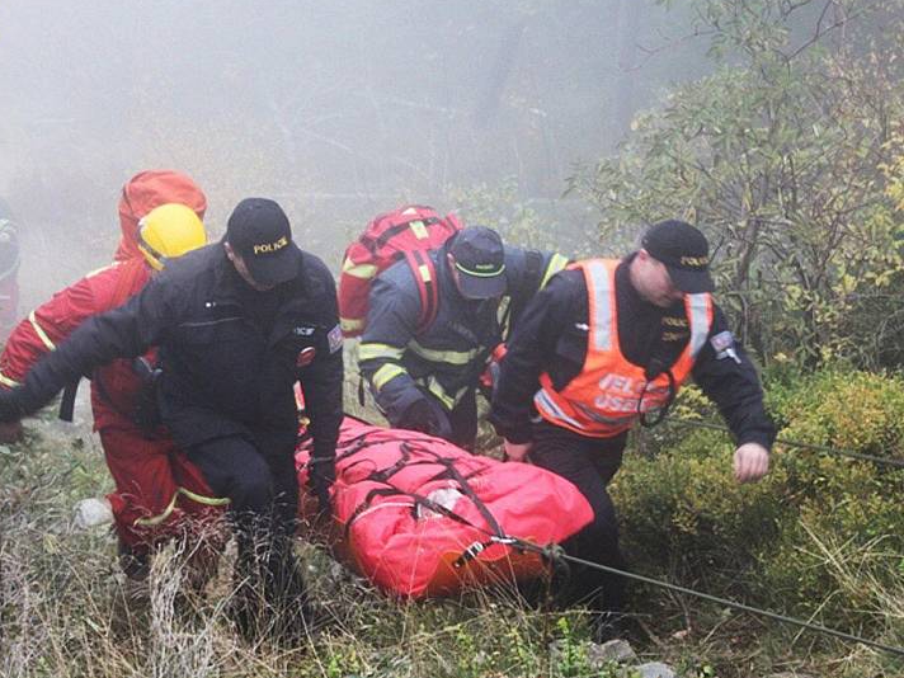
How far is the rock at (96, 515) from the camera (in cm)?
651.6
